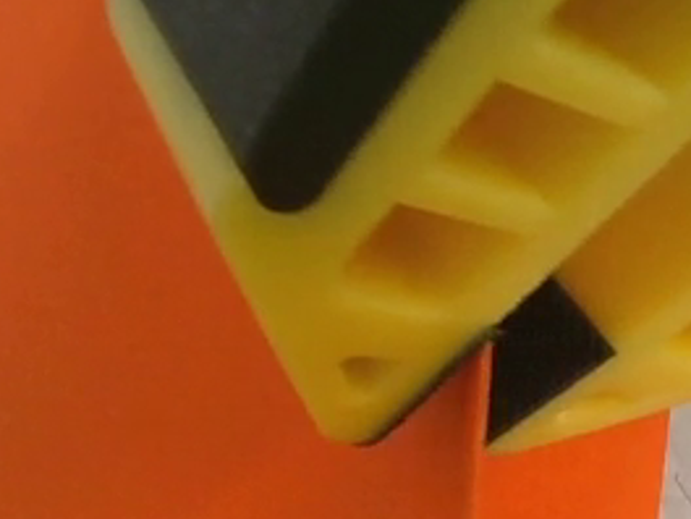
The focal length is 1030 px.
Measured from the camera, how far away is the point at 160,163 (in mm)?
145

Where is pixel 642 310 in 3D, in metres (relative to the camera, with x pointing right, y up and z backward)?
(0.024, -0.004, -0.082)

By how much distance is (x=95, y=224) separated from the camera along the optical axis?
147 millimetres

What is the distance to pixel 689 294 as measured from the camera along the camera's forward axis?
0.256ft

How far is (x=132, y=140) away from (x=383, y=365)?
3.17 inches

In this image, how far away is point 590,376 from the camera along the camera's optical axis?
0.282ft

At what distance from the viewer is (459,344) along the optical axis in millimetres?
76

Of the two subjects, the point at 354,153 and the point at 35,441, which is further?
the point at 35,441

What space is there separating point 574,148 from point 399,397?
0.090ft

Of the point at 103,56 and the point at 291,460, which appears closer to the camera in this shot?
the point at 291,460

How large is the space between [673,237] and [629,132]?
0.074 feet

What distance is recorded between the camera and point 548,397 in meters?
0.089

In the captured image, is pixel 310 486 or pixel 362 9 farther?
pixel 310 486

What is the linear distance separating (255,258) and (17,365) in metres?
0.089

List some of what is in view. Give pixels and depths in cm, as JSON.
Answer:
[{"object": "paper", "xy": [252, 384], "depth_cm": 12.9}]

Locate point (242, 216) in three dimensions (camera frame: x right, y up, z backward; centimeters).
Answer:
(-0.6, 0.2, -6.2)

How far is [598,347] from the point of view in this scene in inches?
3.33

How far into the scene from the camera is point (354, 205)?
6.1cm
